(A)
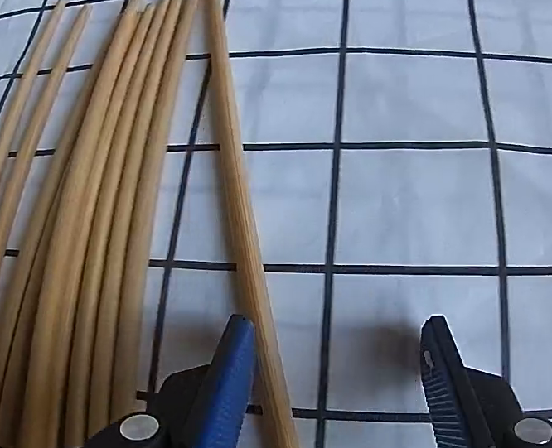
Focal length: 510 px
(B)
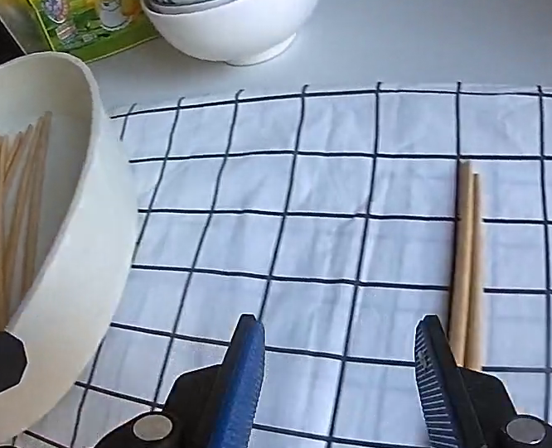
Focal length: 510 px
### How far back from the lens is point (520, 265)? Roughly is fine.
23 centimeters

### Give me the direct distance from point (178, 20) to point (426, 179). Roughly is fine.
19 centimeters

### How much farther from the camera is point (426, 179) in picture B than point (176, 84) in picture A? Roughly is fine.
10 centimeters

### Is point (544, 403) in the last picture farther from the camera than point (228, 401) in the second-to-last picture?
yes

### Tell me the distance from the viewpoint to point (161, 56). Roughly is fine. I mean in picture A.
18 centimeters

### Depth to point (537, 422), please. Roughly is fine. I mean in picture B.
7 centimeters

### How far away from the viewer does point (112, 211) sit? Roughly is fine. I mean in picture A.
15 centimeters

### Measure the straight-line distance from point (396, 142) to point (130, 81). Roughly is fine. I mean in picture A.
10 centimeters

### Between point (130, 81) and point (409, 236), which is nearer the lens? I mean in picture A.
point (409, 236)

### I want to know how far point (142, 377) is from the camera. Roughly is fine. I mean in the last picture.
26 centimeters

